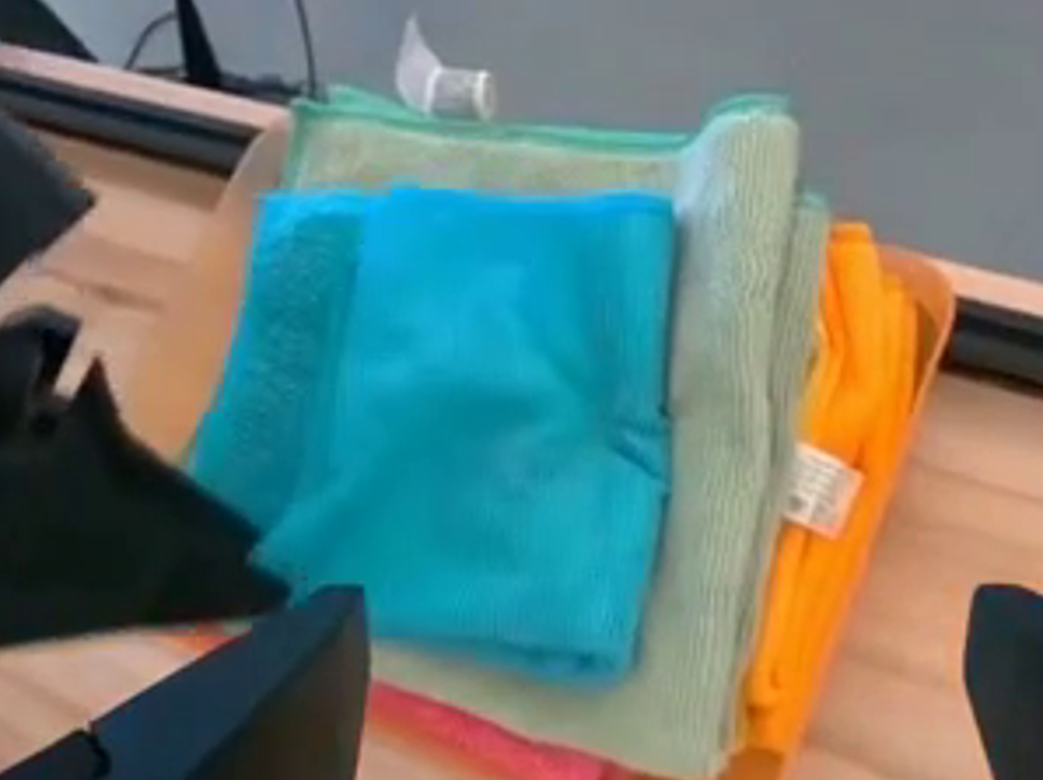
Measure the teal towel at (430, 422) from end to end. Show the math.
Real size: about 14.0 cm
Edge pixels: (424, 647), (438, 193)
Apparent size = sqrt((438 - 424)^2 + (647 - 193)^2) = 454 px
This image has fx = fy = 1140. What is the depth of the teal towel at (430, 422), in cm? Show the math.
Depth = focal length * real size / apparent size = 1140 * 14.0 / 454 = 35.2 cm
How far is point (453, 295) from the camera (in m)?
0.358
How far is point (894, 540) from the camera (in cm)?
37.4
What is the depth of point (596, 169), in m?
0.352
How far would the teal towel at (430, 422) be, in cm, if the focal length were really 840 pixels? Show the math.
Depth = focal length * real size / apparent size = 840 * 14.0 / 454 = 25.9 cm
